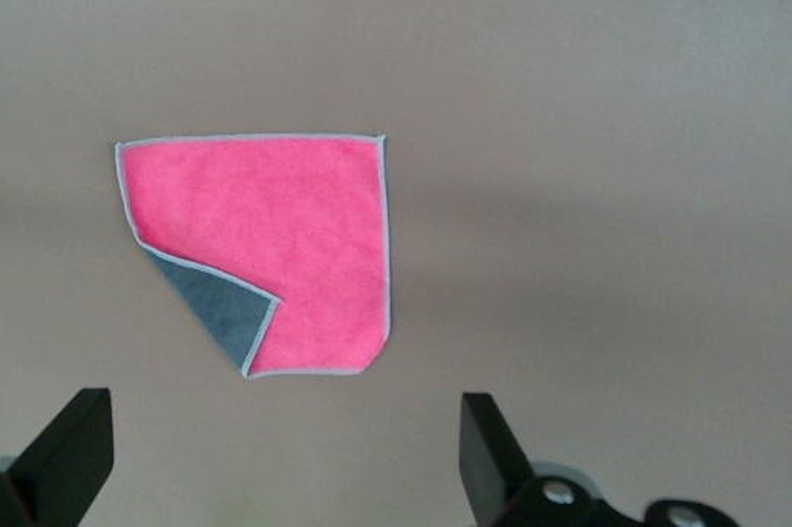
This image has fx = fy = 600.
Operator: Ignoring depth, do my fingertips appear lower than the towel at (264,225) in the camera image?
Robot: yes
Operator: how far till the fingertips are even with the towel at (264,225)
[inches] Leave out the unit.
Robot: 15.2
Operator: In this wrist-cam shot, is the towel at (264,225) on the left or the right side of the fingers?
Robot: left
